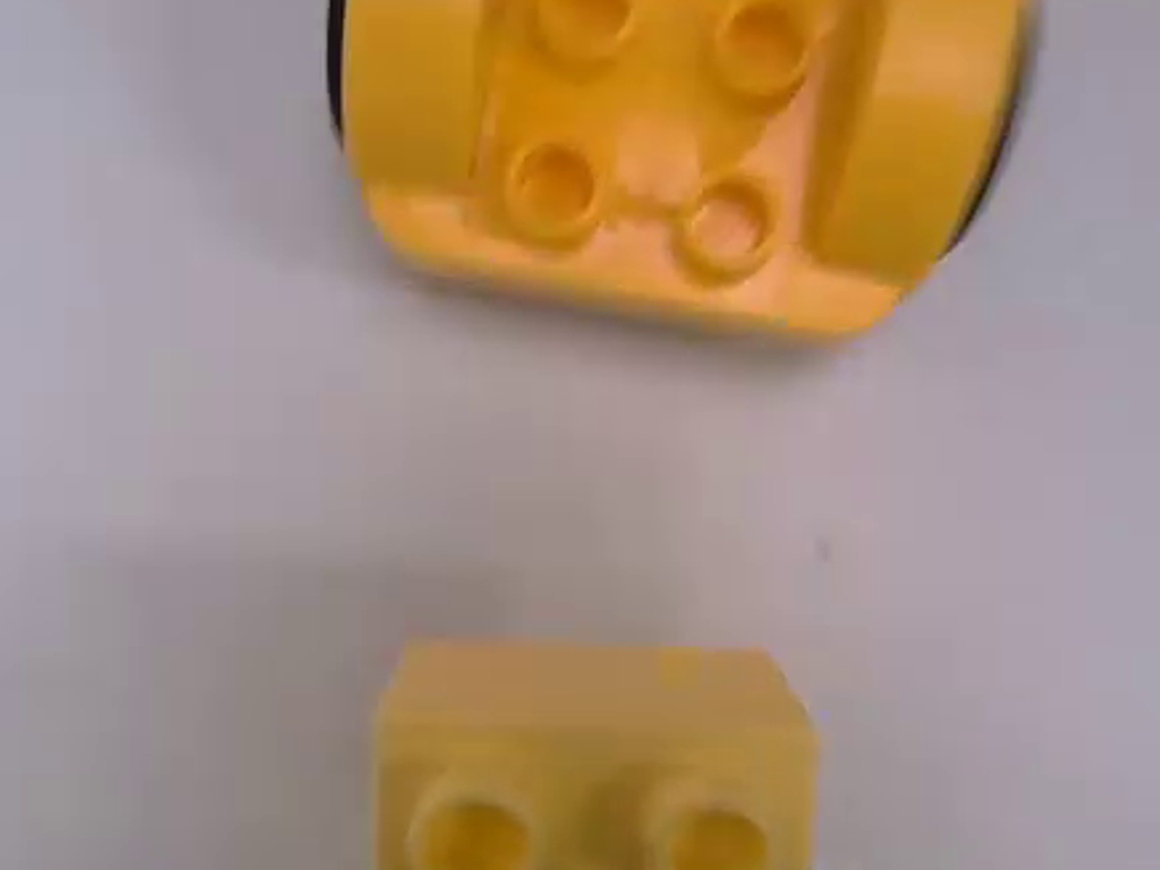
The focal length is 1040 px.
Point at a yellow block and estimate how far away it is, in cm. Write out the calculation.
Location: (687, 121)
Edges: (344, 127), (999, 127)
Apparent size = 999 − 344 = 655 px
Actual size ≈ 5.6 cm
Distance from the camera = focal length × actual size ÷ apparent size = 1040 × 5.6 ÷ 655 = 8.9 cm
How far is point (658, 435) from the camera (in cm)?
11.8
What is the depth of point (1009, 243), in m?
0.12
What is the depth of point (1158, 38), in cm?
11.5
